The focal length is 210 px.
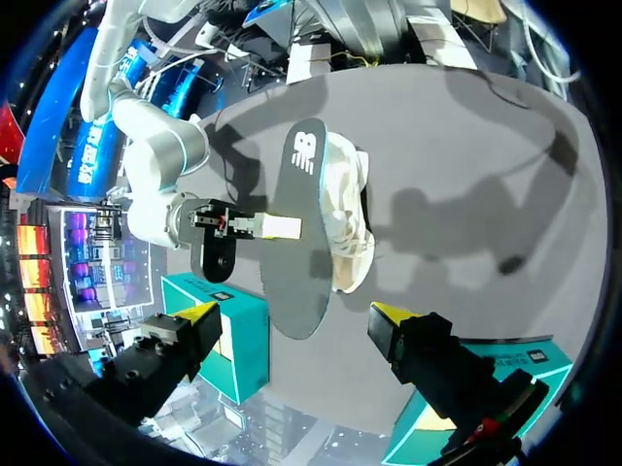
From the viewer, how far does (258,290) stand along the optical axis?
1.712 ft

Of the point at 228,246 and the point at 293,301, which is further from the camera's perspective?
the point at 228,246

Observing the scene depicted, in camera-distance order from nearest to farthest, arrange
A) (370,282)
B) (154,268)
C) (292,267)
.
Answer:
(292,267) → (370,282) → (154,268)

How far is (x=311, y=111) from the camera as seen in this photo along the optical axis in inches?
17.56

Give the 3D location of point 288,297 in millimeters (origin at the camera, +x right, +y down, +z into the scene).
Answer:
(-18, 72, 219)

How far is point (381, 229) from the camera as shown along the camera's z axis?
376 millimetres

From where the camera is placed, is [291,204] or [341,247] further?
[341,247]

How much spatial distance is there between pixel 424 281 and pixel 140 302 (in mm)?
4988

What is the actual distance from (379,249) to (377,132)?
0.242 meters

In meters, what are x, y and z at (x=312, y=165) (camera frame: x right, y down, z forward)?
(0.009, -0.076, 0.224)

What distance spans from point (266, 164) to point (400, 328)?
1.667 ft

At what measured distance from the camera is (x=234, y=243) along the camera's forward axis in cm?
27.9

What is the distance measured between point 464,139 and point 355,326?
452mm

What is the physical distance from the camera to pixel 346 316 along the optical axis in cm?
40.6

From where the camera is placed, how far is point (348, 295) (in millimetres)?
406

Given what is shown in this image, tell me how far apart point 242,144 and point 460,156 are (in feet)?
1.849

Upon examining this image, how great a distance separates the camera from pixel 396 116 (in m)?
0.351

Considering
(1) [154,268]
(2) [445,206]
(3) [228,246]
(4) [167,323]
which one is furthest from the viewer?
(1) [154,268]

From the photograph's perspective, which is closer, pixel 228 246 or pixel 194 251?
pixel 194 251

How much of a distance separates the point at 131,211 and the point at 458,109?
0.695 metres

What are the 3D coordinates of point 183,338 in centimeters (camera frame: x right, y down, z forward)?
(-5.0, 4.3, 6.6)

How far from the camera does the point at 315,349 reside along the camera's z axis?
0.440m

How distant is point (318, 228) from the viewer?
0.215 metres
